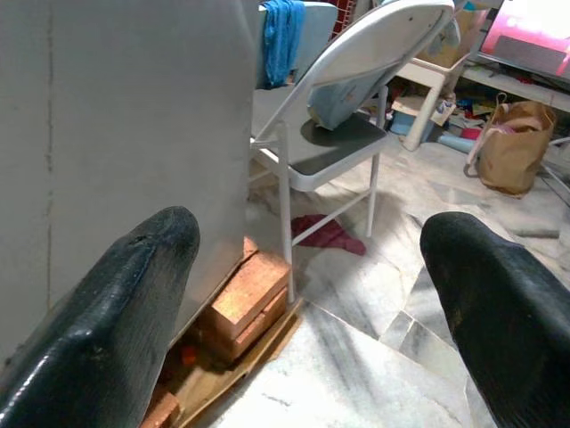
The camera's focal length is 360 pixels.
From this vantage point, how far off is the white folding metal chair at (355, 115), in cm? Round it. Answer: 101 centimetres
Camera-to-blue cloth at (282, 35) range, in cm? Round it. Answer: 93 centimetres
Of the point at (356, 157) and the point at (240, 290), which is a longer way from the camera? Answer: The point at (356, 157)
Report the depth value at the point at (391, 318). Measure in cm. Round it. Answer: 100 centimetres
